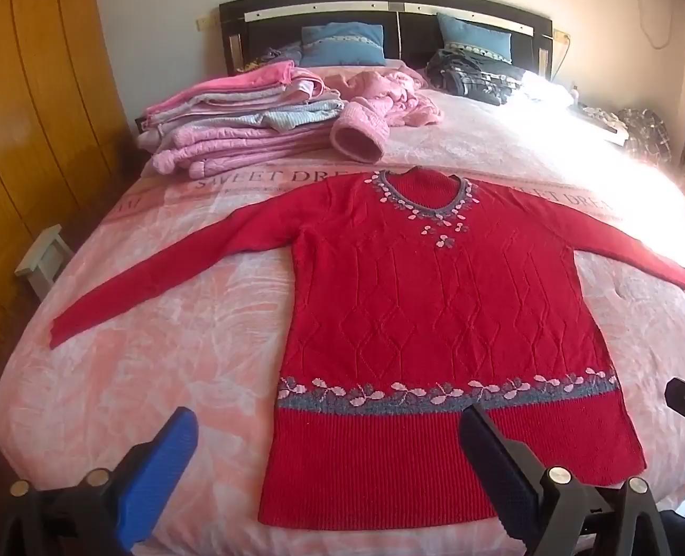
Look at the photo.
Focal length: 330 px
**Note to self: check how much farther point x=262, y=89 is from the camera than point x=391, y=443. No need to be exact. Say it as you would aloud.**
thirty-four centimetres

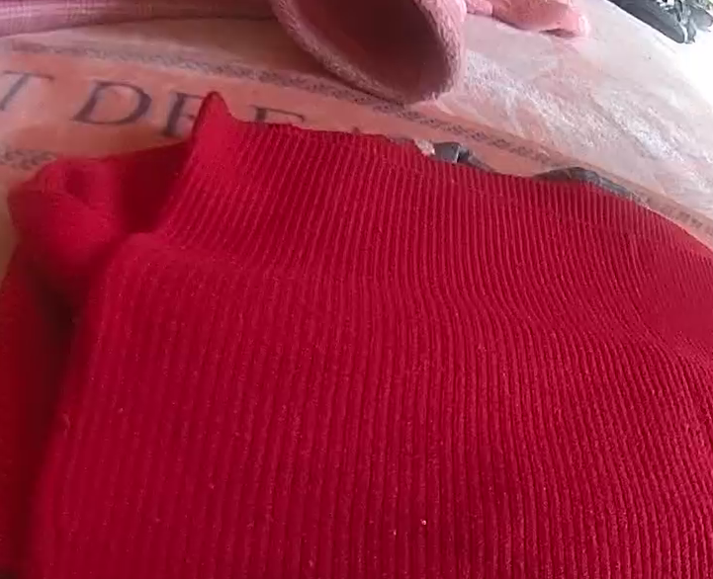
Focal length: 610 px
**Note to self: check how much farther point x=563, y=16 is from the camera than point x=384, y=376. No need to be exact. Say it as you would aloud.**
thirty-eight centimetres

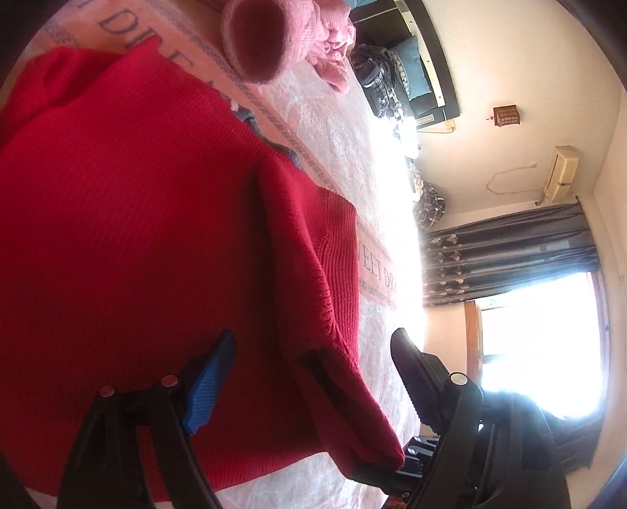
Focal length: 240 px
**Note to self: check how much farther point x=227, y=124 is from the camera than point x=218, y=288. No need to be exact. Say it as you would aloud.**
two centimetres

